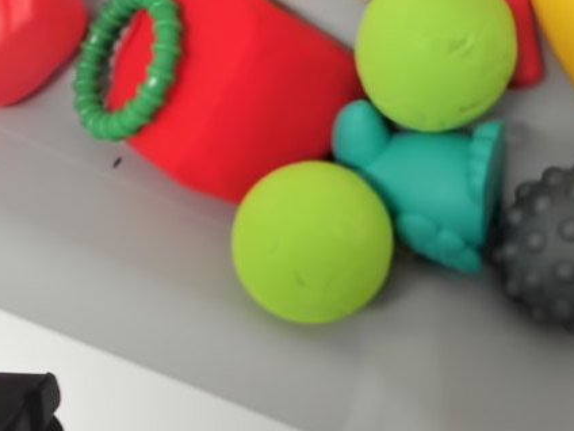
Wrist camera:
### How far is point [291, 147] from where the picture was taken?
10.6 inches

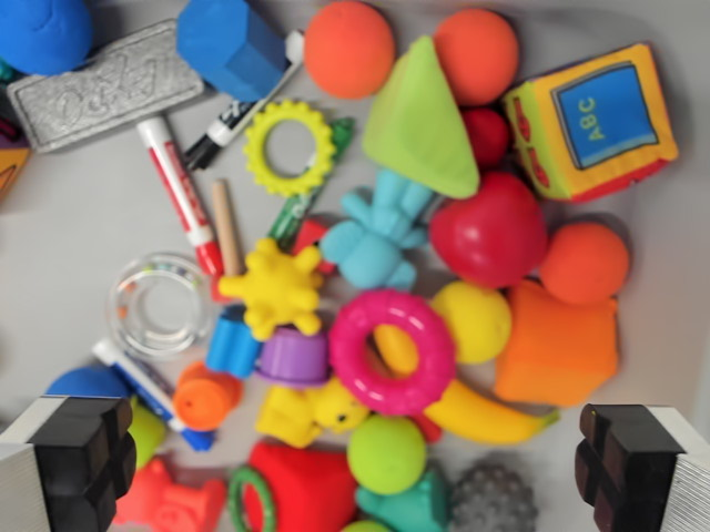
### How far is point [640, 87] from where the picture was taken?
13.6 inches

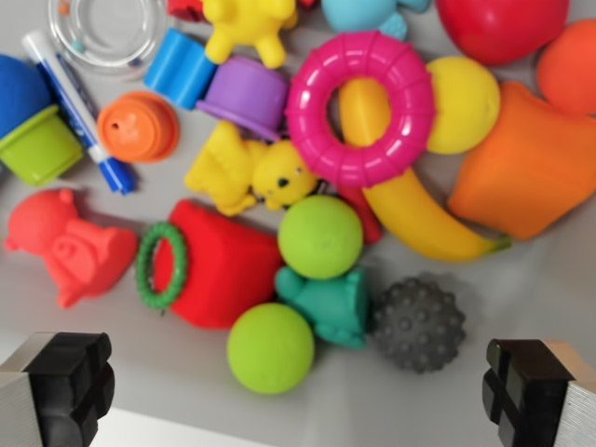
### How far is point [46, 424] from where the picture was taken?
3.8 inches

